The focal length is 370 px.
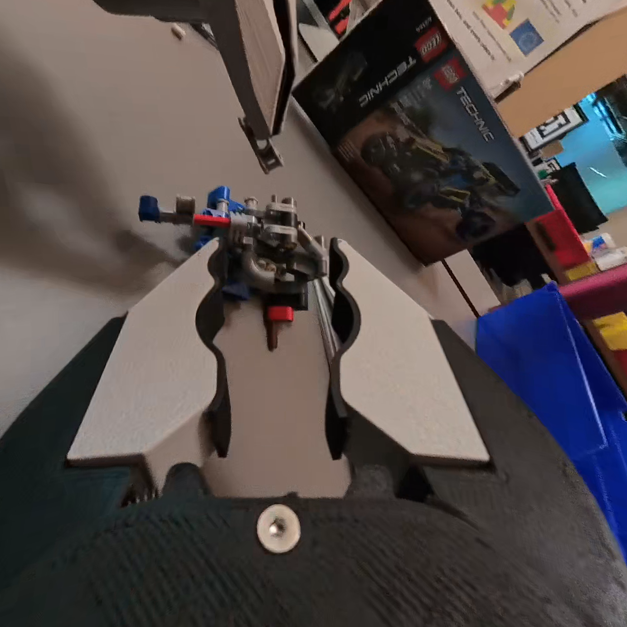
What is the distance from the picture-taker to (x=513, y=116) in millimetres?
420

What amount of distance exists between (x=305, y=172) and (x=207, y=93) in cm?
10.8

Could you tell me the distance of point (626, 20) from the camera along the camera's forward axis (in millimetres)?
393

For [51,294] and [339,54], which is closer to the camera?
[51,294]

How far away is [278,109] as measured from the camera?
0.419 feet

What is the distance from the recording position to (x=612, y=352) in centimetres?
174.4

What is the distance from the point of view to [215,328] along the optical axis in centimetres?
10.4

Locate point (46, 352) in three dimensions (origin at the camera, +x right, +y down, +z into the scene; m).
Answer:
(-0.096, 0.014, 0.125)

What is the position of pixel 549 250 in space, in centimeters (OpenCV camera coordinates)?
(98.6, -28.0, 163.4)

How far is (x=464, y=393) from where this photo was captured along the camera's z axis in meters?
0.08

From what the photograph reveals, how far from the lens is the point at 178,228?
0.619 ft

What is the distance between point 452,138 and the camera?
13.78 inches

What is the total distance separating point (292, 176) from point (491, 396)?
26.7 cm

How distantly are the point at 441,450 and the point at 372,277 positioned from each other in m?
0.05

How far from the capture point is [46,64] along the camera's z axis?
157 millimetres

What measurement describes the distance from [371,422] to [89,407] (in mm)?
54

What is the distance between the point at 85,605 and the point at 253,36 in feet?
0.42

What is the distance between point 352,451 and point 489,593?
3.2 cm

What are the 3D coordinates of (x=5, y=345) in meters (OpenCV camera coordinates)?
(-0.104, 0.011, 0.116)
